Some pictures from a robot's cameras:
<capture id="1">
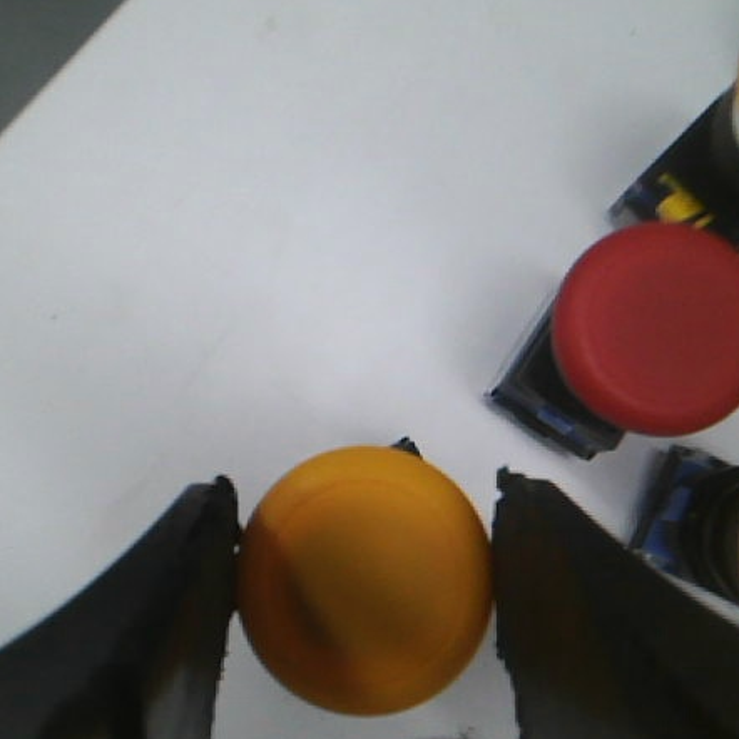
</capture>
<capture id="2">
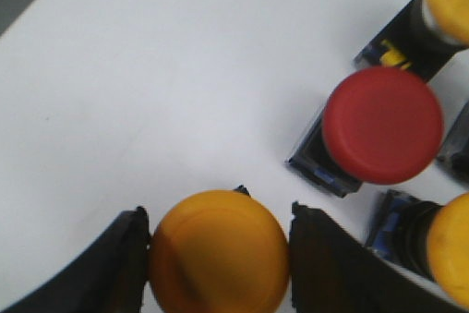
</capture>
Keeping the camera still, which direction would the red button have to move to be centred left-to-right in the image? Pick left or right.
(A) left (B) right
A
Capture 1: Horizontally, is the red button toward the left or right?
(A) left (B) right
B
